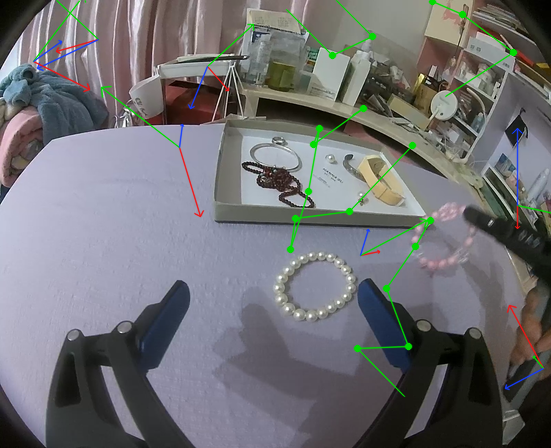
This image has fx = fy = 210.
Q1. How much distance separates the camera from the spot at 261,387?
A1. Approximately 11.5 cm

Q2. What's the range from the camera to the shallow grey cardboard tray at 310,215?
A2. Approximately 20.4 cm

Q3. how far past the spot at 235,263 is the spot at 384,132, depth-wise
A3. Approximately 42.0 cm

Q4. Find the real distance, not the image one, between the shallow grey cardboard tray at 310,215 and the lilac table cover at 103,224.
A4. Approximately 21.7 cm

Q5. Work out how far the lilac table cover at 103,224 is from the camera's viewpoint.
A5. Approximately 16.8 cm

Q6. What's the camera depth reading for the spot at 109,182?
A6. Approximately 20.5 cm

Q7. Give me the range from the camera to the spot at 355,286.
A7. Approximately 17.8 cm

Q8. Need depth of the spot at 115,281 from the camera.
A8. Approximately 13.8 cm

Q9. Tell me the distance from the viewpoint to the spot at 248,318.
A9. Approximately 14.8 cm

